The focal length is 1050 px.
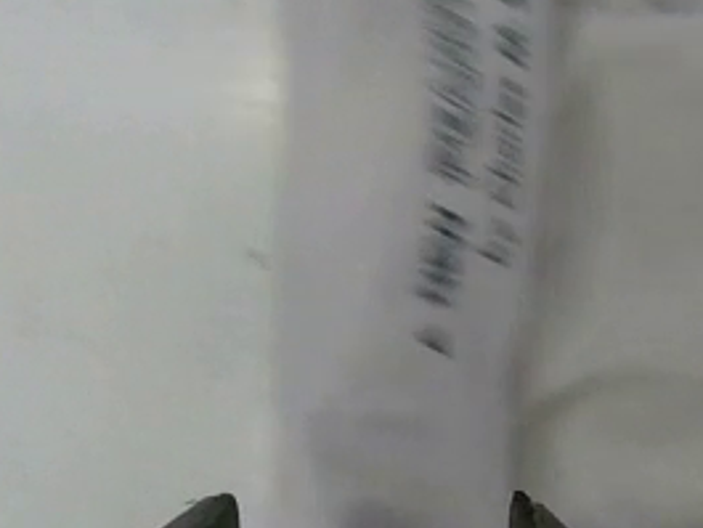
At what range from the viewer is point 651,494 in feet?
0.614

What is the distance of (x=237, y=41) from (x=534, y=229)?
0.238 feet

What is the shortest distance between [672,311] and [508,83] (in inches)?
1.95

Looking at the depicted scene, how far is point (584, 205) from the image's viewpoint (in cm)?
19.1

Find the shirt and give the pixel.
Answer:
[412, 301]

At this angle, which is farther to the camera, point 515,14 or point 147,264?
point 147,264

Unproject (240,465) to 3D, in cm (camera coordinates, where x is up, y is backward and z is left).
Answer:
(-4.3, -21.8, 2.3)

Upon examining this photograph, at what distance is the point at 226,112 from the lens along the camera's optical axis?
218 mm

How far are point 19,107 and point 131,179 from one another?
3.2 cm

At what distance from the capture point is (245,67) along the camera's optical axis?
0.711 feet

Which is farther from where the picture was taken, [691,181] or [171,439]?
[171,439]

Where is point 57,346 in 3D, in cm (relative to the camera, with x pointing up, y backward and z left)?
(-1.9, -23.5, 6.5)

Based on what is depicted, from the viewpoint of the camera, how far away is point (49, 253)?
0.770 feet

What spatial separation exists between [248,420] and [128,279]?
40 millimetres

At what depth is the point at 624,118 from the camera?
188mm

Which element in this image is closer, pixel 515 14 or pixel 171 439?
pixel 515 14

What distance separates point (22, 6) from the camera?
23.6 centimetres

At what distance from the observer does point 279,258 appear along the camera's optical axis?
21.4 centimetres
